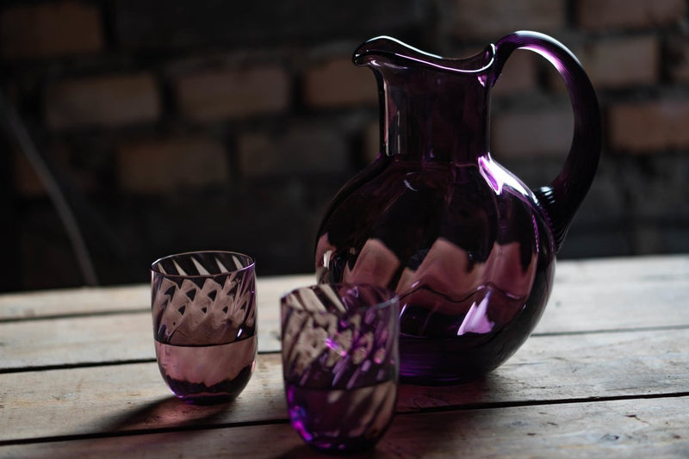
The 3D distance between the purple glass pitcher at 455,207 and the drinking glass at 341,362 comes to 0.149 meters.
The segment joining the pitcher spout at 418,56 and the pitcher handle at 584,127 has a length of 0.146 meters.
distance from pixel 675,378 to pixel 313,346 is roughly 0.303 meters
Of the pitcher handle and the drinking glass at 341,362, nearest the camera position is the drinking glass.
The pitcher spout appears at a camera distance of 0.847 meters.
